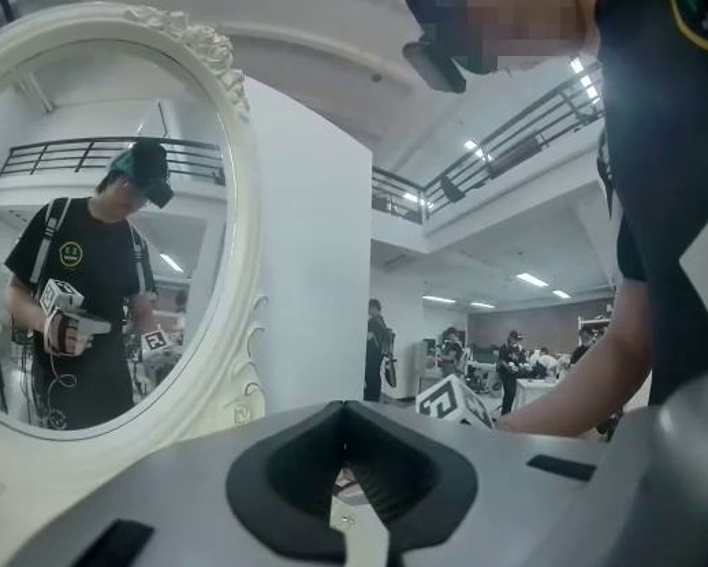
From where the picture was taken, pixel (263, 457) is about 4.5 centimeters away.
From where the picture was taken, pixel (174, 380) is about 21.2 centimeters away.
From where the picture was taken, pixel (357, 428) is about 8.6 centimeters away.
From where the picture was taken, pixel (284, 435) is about 6.0 centimeters away.
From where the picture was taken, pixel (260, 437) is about 5.5 centimeters away.
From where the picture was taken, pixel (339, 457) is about 8.6 centimeters away.
